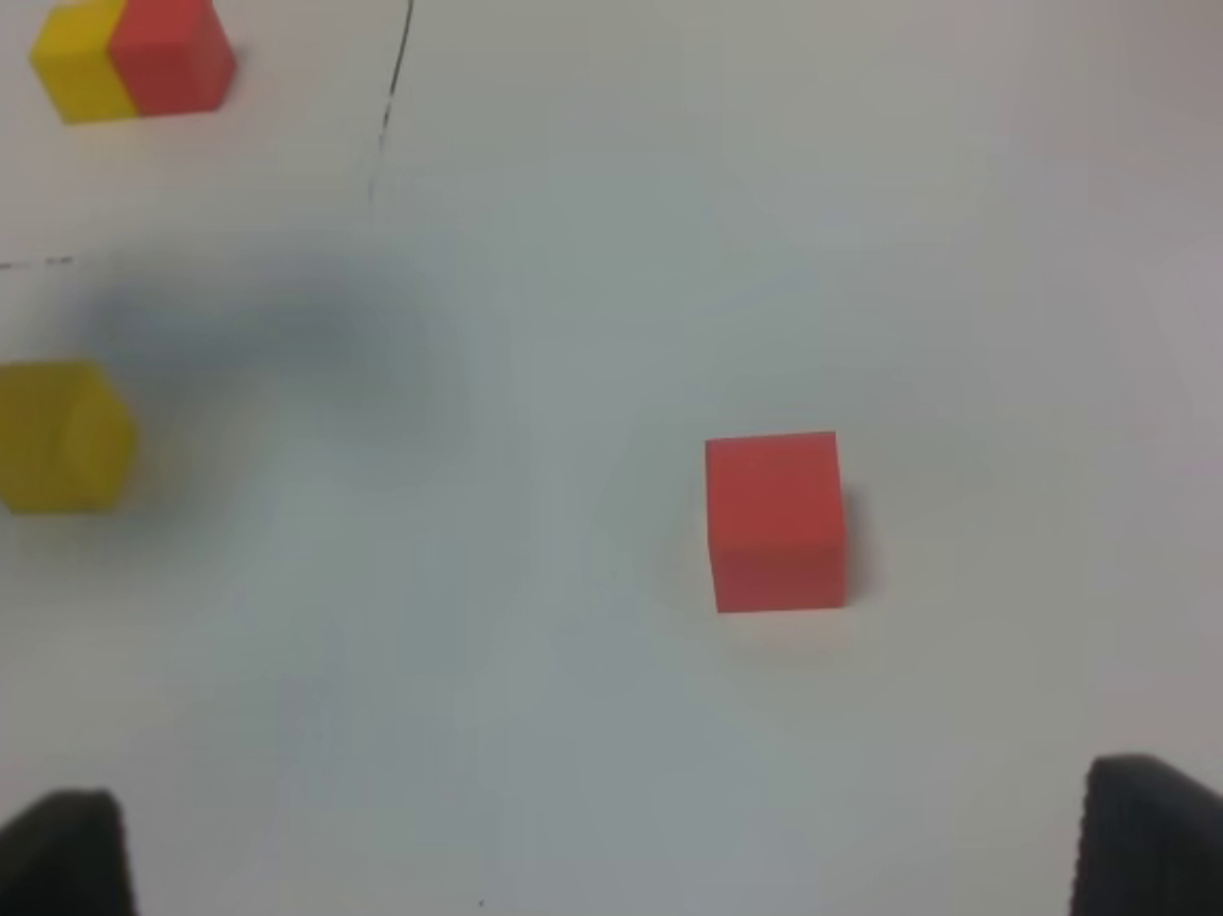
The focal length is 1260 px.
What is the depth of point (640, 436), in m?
0.412
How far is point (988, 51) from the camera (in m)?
0.514
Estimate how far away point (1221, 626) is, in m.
0.345
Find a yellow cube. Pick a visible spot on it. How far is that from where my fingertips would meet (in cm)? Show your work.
Where the fingertips would meet: pixel (594, 839), depth ≈ 12.0 cm
Yellow cube: pixel (51, 436), depth ≈ 39.6 cm
Forward = object depth − fingertip depth = 39.6 − 12.0 = 27.6 cm
Right of the fingertips ≈ -15.8 cm
Down from the fingertips ≈ -5.4 cm
Straight-line distance = √(forward² + right² + down²) = √(27.6² + (-15.8)² + (-5.4)²) = 32.3 cm
